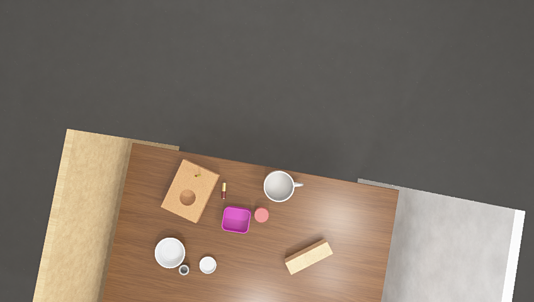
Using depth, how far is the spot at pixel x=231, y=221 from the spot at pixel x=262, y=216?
10.6 cm
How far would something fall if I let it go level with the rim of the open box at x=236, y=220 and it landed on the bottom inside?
3.4 cm
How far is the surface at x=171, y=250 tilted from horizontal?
0°
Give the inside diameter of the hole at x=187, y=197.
5.1 cm
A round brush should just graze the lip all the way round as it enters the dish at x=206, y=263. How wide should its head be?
5.0 cm
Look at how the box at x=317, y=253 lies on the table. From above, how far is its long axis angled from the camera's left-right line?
27°
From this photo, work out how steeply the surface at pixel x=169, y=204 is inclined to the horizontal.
0°
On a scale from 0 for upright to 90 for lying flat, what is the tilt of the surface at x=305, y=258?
89°
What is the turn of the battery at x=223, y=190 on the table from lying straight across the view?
87°
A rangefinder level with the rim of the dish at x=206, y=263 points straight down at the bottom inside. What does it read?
0.8 cm
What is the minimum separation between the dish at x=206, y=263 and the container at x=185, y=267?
3.0 cm
